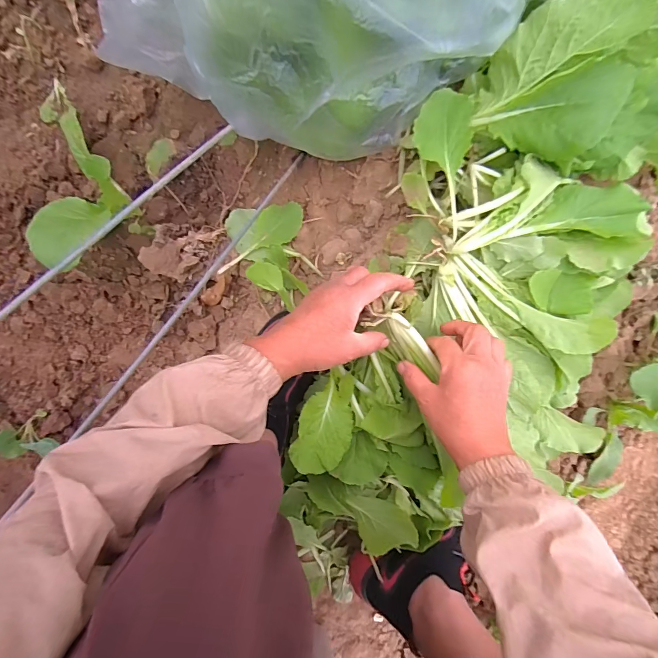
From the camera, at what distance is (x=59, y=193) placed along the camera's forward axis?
49.4 centimetres

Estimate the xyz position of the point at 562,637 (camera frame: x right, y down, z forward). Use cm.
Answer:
(13.4, 17.8, 20.8)

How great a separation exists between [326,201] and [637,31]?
33.7 centimetres

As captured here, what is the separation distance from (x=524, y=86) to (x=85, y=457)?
0.488 metres

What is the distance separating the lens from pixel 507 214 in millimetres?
379

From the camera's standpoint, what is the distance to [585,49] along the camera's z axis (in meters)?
0.323

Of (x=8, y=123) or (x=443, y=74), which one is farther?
(x=8, y=123)

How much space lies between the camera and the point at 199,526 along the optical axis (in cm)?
21.6

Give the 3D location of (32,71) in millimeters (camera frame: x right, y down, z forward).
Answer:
(-391, -340, 476)

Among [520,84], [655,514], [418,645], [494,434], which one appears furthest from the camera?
[655,514]

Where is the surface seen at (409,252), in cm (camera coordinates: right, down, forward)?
(9.6, -9.1, 43.1)

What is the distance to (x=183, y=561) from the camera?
0.621 ft

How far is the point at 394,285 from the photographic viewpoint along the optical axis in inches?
13.87

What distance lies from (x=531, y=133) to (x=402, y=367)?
271mm

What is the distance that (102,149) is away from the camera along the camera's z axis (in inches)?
19.59

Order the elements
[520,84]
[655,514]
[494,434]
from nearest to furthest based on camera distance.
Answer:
[494,434] < [520,84] < [655,514]

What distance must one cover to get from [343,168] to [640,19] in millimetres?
304

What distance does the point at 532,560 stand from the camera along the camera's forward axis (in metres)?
0.243

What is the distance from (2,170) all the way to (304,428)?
21.12 inches

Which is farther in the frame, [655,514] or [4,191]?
[655,514]

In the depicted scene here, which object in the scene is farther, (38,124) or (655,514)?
(655,514)

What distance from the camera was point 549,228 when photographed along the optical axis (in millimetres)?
386

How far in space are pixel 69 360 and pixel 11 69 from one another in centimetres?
39.4
